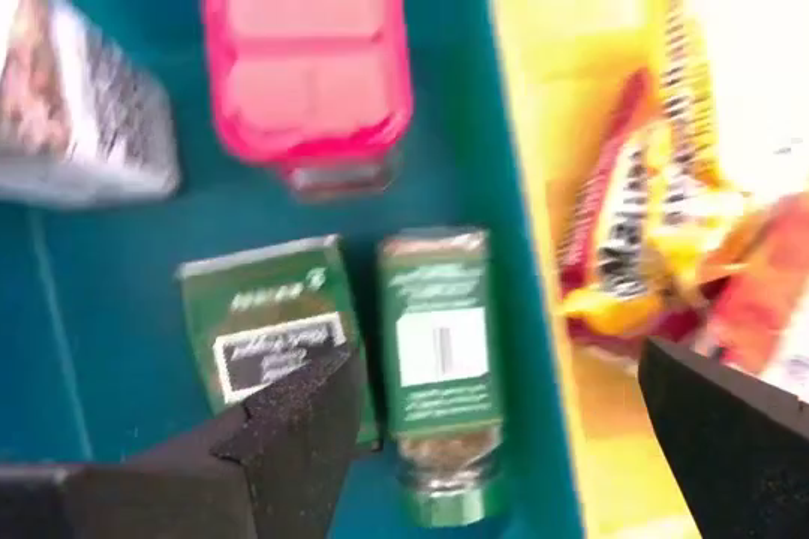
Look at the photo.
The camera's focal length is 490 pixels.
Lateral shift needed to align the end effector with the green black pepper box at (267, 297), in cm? Left 7.9 centimetres.
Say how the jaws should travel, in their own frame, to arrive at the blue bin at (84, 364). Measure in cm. Left 16.6 centimetres / down 4.8 centimetres / forward 7.7 centimetres.
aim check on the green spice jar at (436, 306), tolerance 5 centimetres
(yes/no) Yes.
